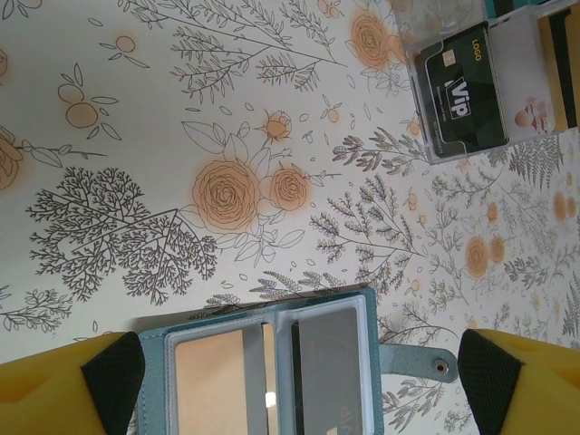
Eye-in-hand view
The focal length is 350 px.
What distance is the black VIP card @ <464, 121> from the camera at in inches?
11.2 inches
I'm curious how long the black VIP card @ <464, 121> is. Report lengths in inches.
3.6 inches
